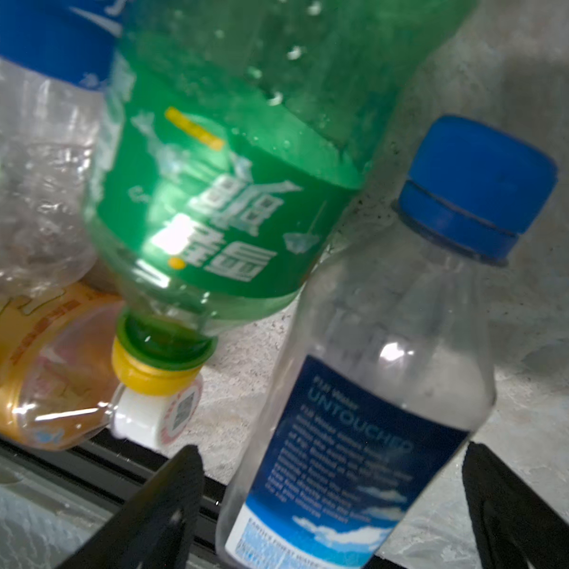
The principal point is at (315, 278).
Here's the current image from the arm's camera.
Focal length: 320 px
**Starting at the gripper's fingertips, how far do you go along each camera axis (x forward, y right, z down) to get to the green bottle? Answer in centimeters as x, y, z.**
(-4.0, -1.2, -8.1)

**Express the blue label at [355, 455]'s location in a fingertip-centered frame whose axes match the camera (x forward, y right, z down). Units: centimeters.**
(-1.8, 0.7, -1.1)

